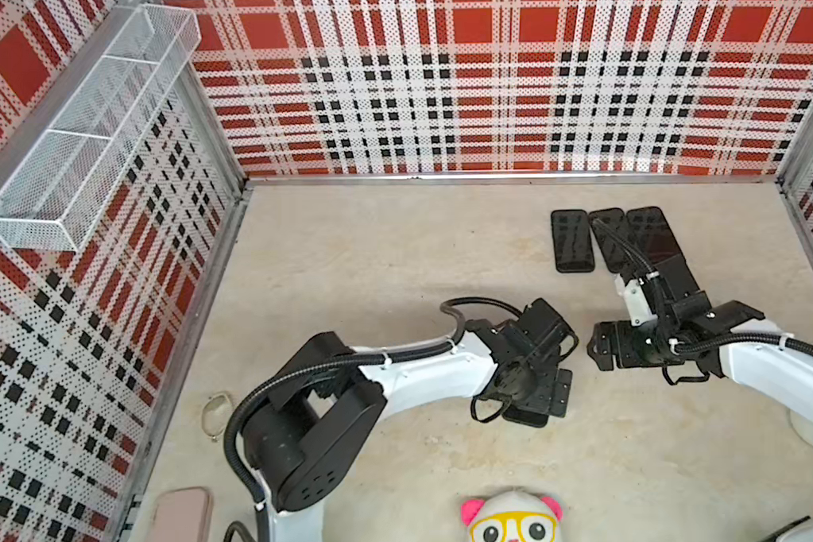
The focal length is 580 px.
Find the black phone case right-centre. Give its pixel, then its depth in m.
(615, 234), 1.121 m
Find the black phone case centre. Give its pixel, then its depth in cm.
(571, 228), 113.1 cm
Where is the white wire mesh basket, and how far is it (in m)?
(52, 200), 0.693 m
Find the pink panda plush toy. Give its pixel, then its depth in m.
(515, 536), 0.722 m
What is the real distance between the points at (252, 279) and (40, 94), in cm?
44.5
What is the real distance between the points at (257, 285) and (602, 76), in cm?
75.4
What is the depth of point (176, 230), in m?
1.057
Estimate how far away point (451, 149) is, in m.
1.251
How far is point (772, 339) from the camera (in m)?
0.578
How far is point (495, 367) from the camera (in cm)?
64.0
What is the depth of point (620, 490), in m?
0.838
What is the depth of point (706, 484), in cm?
84.4
